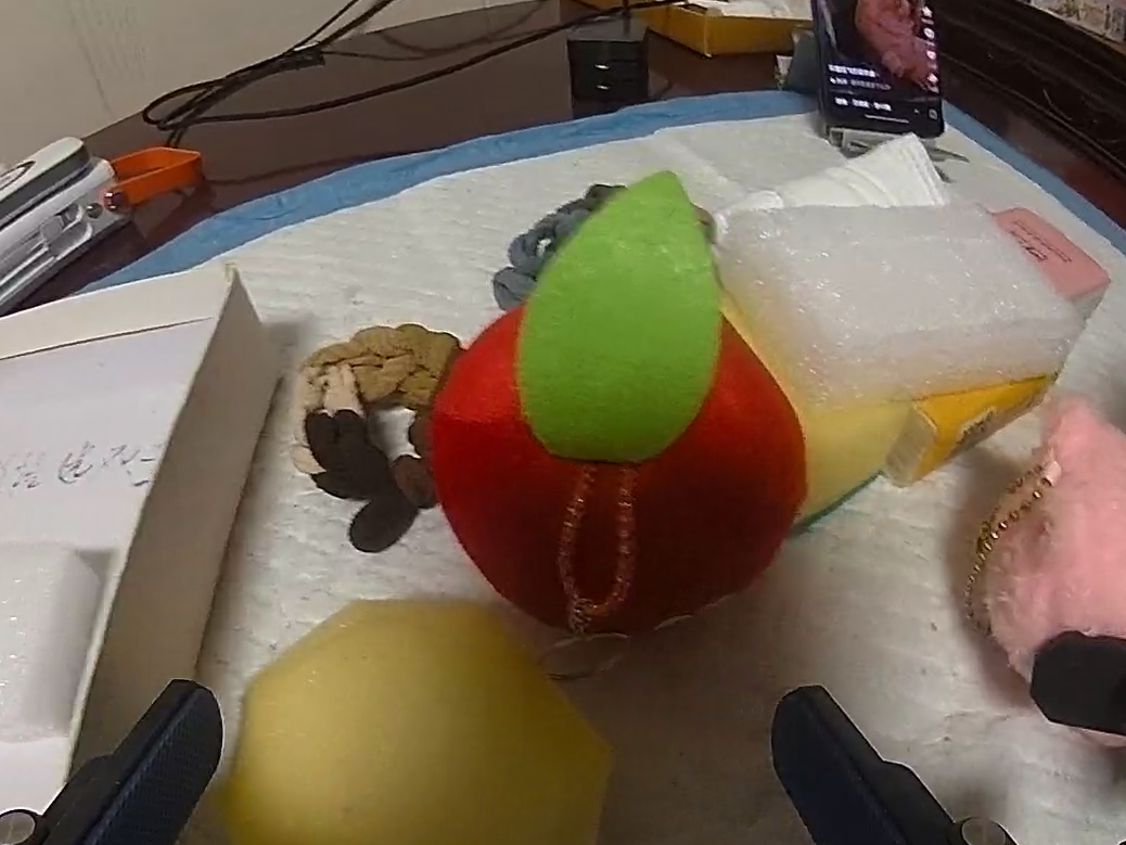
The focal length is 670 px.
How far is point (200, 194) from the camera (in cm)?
31.1
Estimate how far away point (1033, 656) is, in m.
0.094
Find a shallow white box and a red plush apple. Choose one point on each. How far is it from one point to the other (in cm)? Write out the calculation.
Shallow white box: pixel (102, 421), depth ~ 19.9 cm
Red plush apple: pixel (614, 445), depth ~ 9.7 cm
Gap in the image plane ~ 15.3 cm
Depth gap = 19.9 - 9.7 = 10.2 cm
Total distance = sqrt(gap in the image plane**2 + depth gap**2) = sqrt(15.3**2 + 10.2**2) = 18.4 cm
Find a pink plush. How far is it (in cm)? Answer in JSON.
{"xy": [1060, 581], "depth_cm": 8.7}
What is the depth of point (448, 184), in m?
0.265
